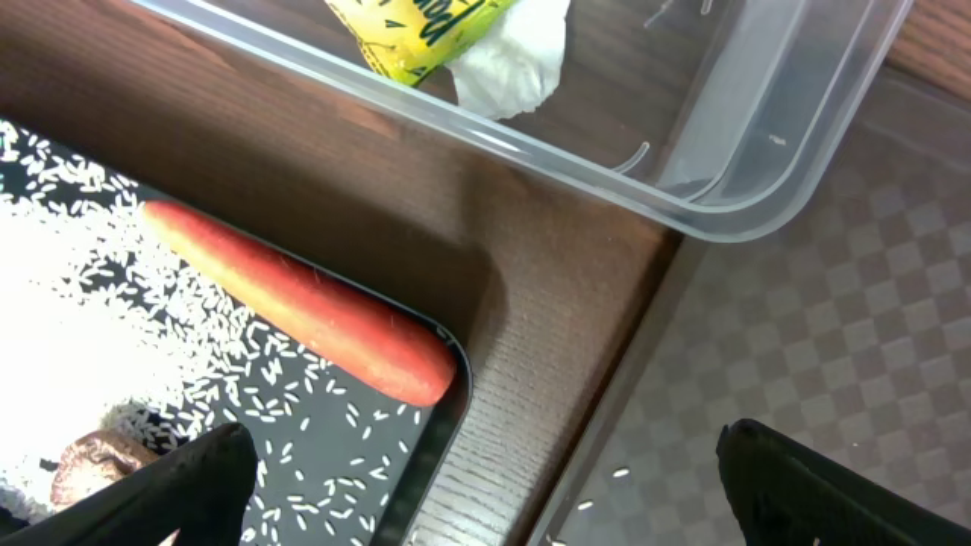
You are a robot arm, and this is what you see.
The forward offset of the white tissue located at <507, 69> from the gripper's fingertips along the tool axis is 12.3 centimetres.
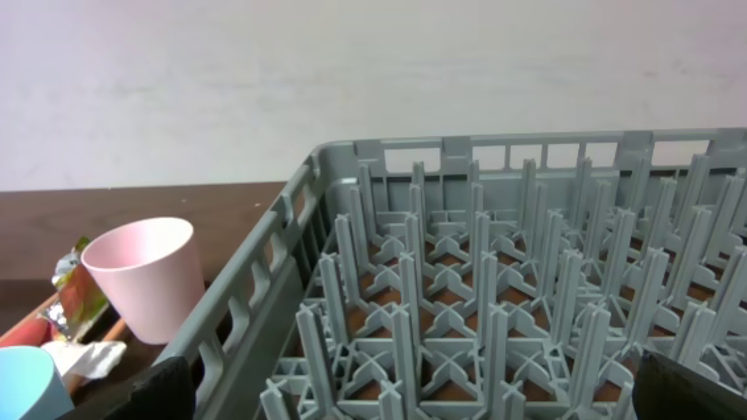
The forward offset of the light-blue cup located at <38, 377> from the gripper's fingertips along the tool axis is 10.2 centimetres.
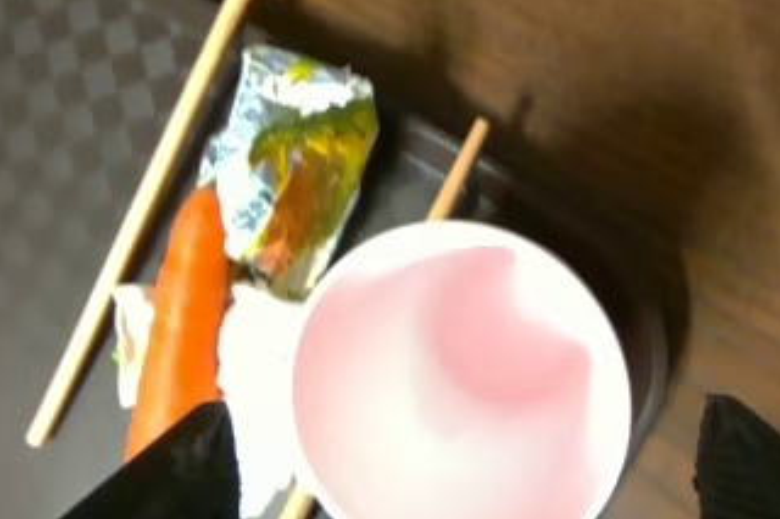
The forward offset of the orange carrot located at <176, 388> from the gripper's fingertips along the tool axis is 12.6 centimetres.
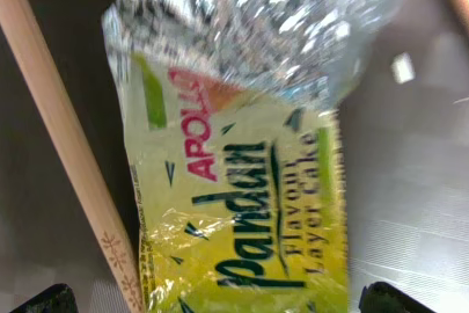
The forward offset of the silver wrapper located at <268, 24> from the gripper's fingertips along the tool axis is 1.7 centimetres.
